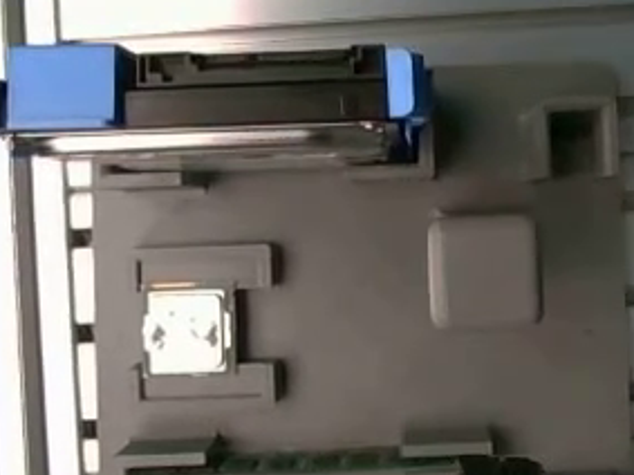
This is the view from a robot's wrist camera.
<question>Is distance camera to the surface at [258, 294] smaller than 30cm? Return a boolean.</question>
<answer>False</answer>
